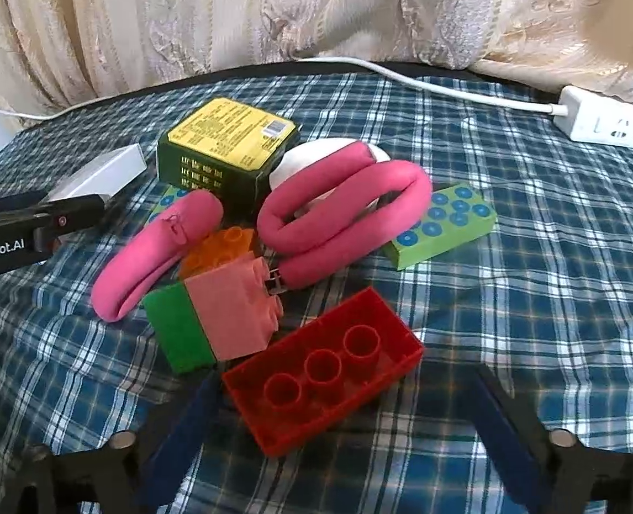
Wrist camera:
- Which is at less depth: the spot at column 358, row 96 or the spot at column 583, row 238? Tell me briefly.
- The spot at column 583, row 238 is nearer the lens.
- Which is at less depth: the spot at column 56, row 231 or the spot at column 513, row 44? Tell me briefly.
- The spot at column 56, row 231 is nearer the lens.
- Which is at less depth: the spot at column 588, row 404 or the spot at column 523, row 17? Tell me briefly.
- The spot at column 588, row 404 is nearer the lens.
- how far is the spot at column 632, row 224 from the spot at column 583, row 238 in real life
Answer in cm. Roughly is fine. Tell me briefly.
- Straight line: 6 centimeters.
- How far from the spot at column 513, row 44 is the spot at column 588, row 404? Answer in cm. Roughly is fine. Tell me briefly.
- roughly 33 centimeters
